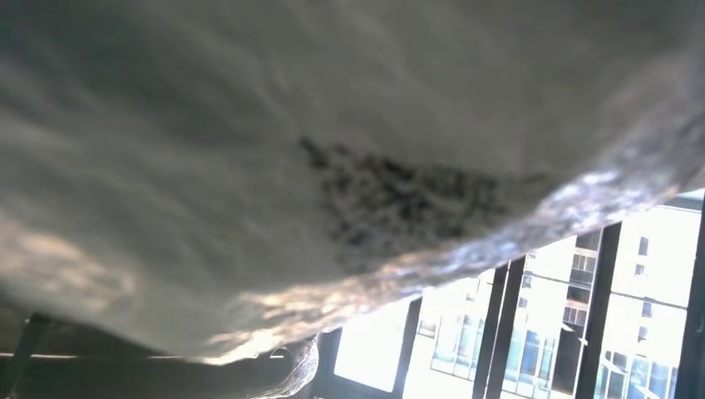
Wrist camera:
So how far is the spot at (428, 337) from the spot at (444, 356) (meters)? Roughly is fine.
Around 0.15 m, point to point.
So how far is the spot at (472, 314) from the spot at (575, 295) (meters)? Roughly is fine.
Around 0.60 m, point to point.
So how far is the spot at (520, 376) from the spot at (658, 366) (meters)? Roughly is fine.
Around 0.69 m, point to point.
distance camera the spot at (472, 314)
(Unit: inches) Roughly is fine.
About 89 in.
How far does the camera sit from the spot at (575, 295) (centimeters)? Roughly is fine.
Depth: 208 cm.
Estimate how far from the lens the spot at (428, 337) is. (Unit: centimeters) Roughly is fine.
Depth: 231 cm.
